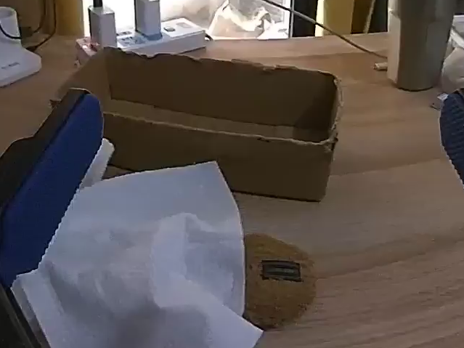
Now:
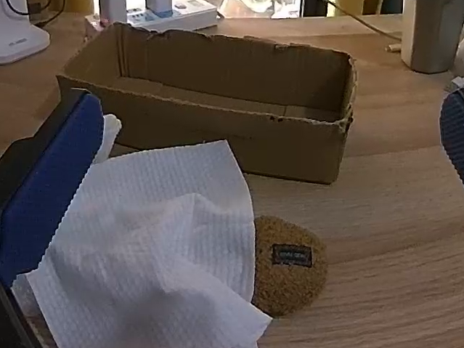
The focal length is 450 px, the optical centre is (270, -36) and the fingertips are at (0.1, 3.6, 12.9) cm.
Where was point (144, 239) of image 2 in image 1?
[139, 256]
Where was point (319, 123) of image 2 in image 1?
[305, 144]
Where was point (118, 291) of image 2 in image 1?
[115, 306]
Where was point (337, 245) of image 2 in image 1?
[325, 260]
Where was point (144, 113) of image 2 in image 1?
[136, 136]
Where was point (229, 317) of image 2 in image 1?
[222, 330]
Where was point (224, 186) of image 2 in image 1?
[214, 205]
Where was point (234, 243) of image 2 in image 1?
[225, 260]
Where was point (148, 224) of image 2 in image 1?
[142, 242]
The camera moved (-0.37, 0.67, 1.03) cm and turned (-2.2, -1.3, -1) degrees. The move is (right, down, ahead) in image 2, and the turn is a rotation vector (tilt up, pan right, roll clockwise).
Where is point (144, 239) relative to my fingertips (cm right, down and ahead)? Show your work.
In image 1: (139, 256)
Lens distortion: too large to triangulate
Depth ≈ 21.5 cm
Right of the camera ≈ -7.2 cm
Down from the camera ≈ 15.7 cm
Offset = (right, down, depth) − fingertips = (-7.2, 15.7, 21.5) − (0.1, 3.6, 12.9) = (-7.3, 12.1, 8.6) cm
Is that point where the fingertips would close? no
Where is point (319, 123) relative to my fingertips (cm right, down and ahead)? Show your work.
In image 1: (305, 144)
Lens distortion: too large to triangulate
Depth ≈ 31.8 cm
Right of the camera ≈ 3.6 cm
Down from the camera ≈ 11.8 cm
Offset = (right, down, depth) − fingertips = (3.6, 11.8, 31.8) − (0.1, 3.6, 12.9) = (3.5, 8.2, 18.9) cm
Is that point where the fingertips would close? no
